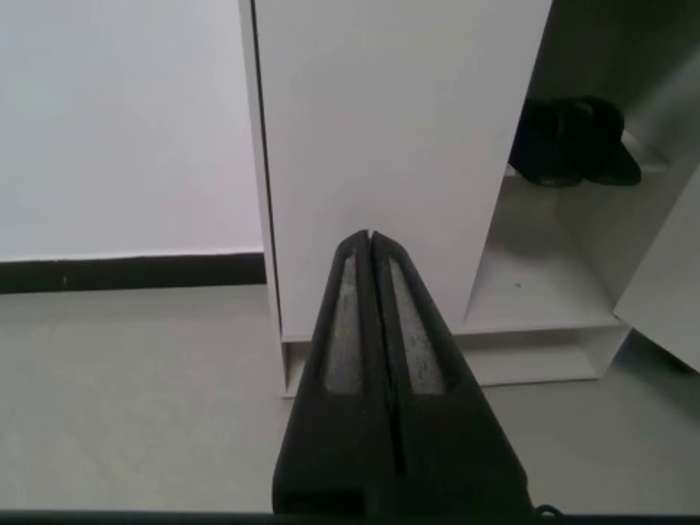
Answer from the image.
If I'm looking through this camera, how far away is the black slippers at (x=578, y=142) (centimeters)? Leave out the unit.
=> 58.3
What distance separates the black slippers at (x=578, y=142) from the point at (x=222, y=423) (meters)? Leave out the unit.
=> 0.597
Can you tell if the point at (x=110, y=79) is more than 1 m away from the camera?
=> no
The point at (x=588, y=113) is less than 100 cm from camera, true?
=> yes
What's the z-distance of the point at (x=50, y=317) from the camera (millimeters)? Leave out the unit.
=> 798
